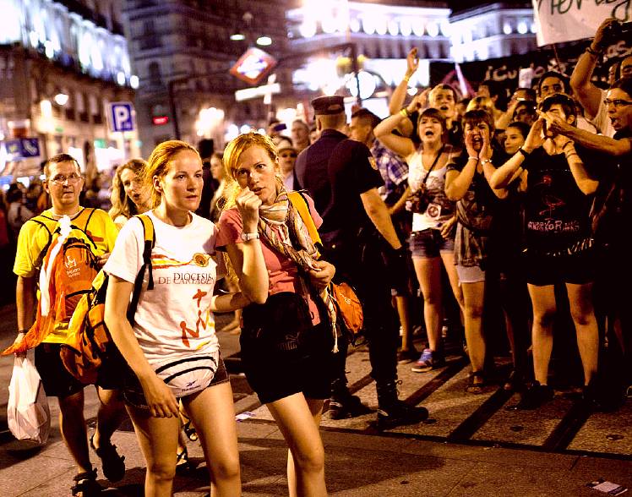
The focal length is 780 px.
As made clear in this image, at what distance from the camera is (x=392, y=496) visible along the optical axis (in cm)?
440

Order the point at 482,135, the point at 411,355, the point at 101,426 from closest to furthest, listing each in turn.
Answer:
the point at 101,426 → the point at 482,135 → the point at 411,355

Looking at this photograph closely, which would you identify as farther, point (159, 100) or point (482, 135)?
point (159, 100)

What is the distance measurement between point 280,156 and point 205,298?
15.7 ft

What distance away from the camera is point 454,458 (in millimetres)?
4832

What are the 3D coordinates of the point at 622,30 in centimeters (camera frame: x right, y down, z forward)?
(255, -182, 646)

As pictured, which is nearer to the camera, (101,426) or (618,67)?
(101,426)

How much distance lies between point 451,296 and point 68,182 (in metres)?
4.56

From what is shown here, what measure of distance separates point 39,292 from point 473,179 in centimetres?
339

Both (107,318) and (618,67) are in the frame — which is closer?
(107,318)

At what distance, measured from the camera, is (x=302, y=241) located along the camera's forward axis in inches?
144

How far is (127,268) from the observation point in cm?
332

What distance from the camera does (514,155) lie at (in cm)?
606

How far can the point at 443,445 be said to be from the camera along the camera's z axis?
511 cm

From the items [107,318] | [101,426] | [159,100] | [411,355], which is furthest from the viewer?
[159,100]

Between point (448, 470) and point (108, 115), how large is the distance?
14.8 meters

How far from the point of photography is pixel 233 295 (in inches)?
142

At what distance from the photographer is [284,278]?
11.9 feet

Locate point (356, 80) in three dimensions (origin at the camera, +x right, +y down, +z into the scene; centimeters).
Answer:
(128, -524, 2428)

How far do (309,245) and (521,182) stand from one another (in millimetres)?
2927

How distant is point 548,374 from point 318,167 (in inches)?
101

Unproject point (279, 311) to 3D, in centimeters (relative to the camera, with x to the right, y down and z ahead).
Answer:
(-17, 29, 354)

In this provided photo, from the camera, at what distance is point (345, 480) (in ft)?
15.3
